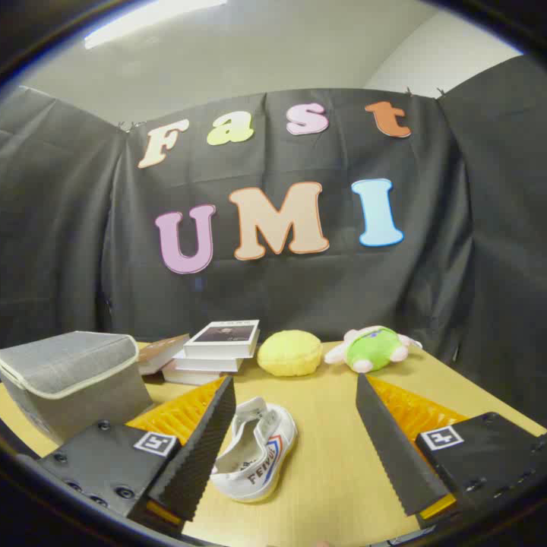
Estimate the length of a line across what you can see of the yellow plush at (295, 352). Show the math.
Real size ≈ 15.6 cm
Opposite edges: (258, 352), (321, 352)
Apparent size = 321 - 258 = 63 px
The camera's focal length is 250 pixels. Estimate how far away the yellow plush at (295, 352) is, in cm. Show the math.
Distance = focal length · real size / apparent size = 250 · 15.6 / 63 = 61.9 cm
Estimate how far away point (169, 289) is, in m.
1.093
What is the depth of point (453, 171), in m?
0.822
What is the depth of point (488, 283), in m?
0.767
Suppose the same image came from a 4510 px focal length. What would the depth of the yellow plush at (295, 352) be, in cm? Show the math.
Distance = focal length · real size / apparent size = 4510 · 15.6 / 63 = 1116.8 cm
